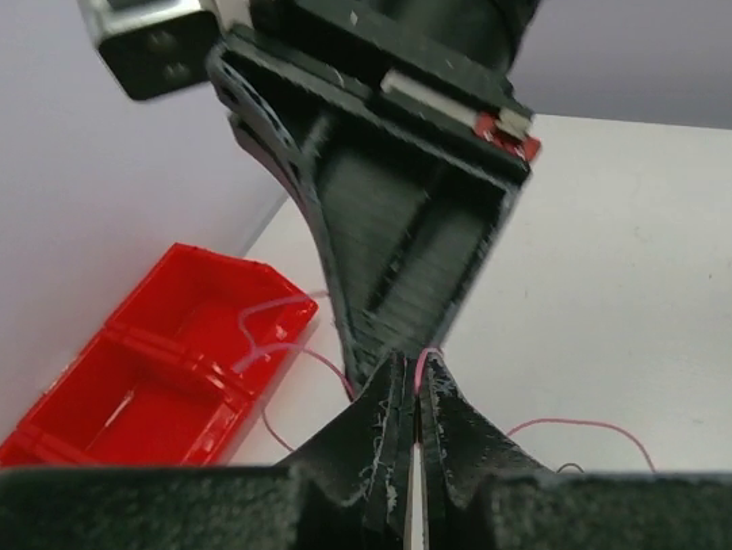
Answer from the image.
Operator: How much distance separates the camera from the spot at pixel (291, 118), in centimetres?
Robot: Depth: 18.3 centimetres.
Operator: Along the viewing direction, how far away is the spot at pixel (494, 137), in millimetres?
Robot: Its depth is about 169 millimetres.
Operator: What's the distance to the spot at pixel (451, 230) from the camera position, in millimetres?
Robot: I'd say 179 millimetres.
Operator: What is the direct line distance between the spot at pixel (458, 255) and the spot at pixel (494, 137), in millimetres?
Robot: About 36 millimetres apart.
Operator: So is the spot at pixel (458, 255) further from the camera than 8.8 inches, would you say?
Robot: No.
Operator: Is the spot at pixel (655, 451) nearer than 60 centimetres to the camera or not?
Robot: Yes.
